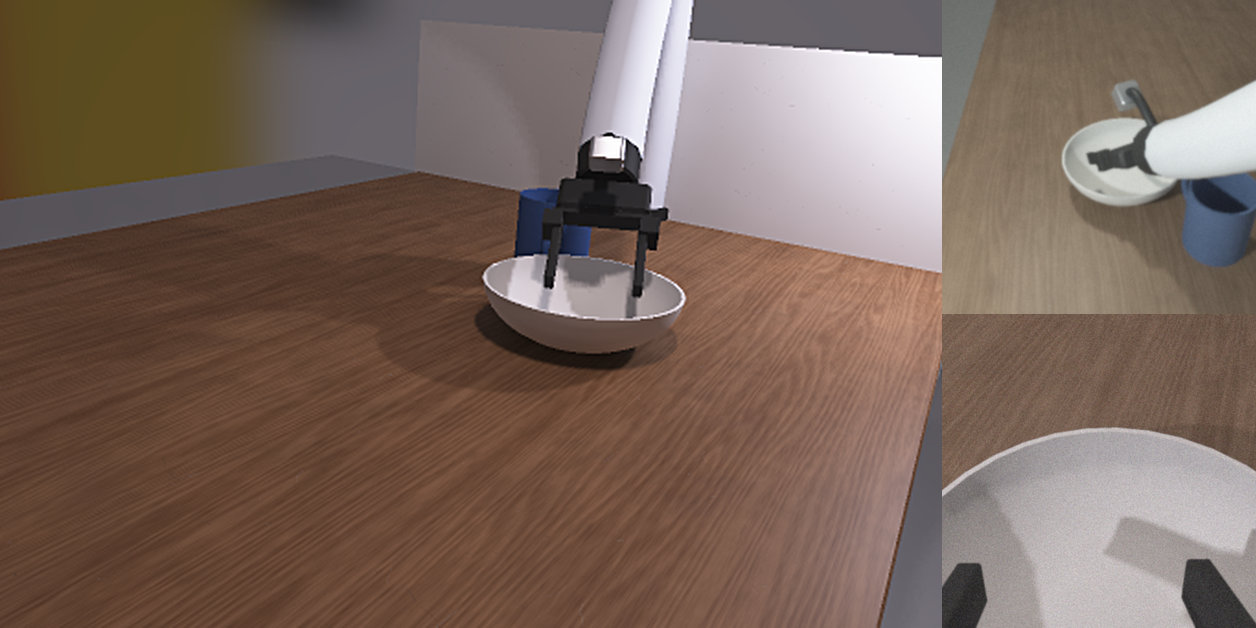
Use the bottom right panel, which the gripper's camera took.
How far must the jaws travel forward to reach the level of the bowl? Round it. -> 5 cm
